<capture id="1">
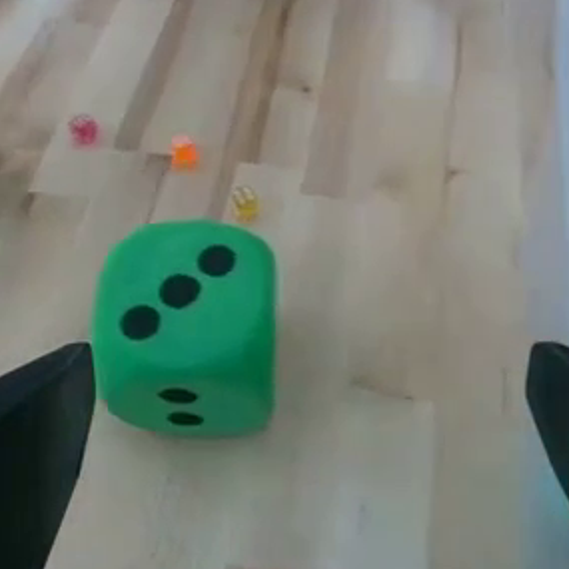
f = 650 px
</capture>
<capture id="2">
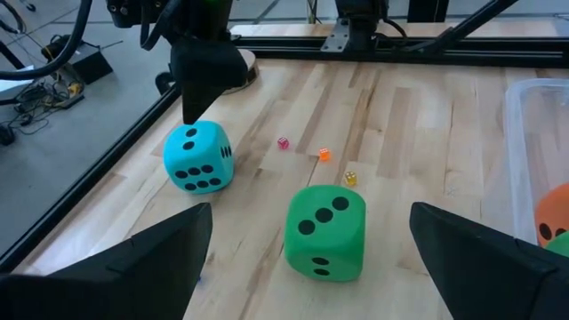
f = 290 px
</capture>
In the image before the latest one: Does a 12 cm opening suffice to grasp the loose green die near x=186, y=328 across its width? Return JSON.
{"estimate": true}

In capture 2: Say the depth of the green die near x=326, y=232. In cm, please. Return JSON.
{"estimate_cm": 27.4}

